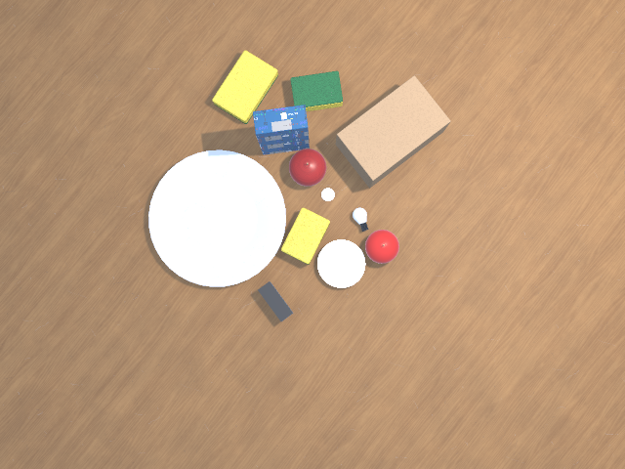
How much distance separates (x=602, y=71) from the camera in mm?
1499

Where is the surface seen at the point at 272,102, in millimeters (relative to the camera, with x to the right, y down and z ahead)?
(-74, -247, 1499)

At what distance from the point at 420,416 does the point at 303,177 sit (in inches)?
18.85

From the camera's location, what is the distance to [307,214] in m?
1.45

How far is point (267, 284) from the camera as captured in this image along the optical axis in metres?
1.44

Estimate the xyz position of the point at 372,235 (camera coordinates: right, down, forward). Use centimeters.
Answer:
(10.7, 0.3, 143.1)

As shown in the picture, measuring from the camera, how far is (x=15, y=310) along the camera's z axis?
1.47 metres

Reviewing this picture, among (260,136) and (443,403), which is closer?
(260,136)

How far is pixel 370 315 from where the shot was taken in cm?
146.3

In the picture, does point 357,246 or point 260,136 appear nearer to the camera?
point 260,136

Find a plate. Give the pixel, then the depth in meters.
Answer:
(217,218), 1.477 meters

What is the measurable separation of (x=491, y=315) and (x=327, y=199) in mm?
365

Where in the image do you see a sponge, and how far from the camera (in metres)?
(305, 235), 1.441 metres

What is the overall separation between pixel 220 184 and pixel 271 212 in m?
0.11

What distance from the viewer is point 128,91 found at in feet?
4.93

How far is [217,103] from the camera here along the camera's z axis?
1468 mm

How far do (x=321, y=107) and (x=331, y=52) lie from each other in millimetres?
112

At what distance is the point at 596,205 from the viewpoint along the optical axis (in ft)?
4.84

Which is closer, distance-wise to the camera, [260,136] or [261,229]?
[260,136]
